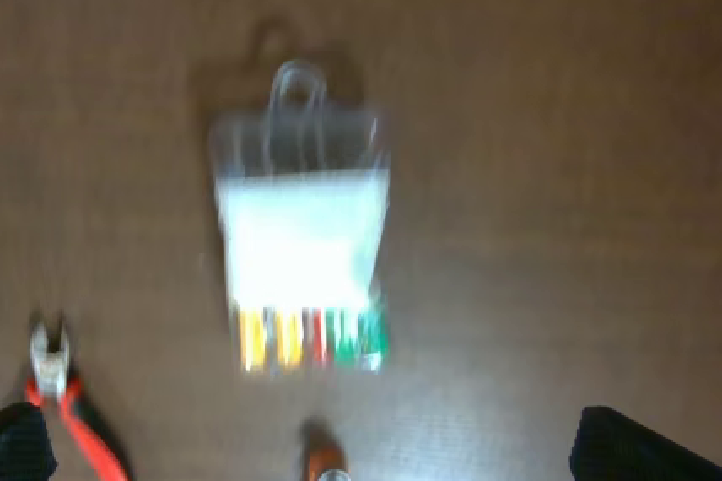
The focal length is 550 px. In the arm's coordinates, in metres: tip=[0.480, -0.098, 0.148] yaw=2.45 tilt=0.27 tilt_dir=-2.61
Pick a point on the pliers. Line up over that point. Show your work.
Pliers: pixel (53, 383)
Going straight down, the gripper lands at: (277, 266)
Error right in the image: about -0.099 m
Error up in the image: about -0.058 m
Image right, in the arm's axes = (cos(yaw), sin(yaw)) = (cos(2.45), sin(2.45)) = (-0.770, 0.638)
Image up, in the arm's axes = (-sin(yaw), cos(yaw)) = (-0.638, -0.770)
Move = error right * image right + error up * image up = -0.099 * (-0.770, 0.638) + (-0.058) * (-0.638, -0.770) = (0.113, -0.019) m
New position = tip + move = (0.480, -0.098) + (0.113, -0.019) = (0.593, -0.117) m
Length of the move = sqrt(0.113^2 + (-0.019)^2) = 0.115 m
Lined up before moving (within 0.02 m)? 0.115 >= 0.02, so no
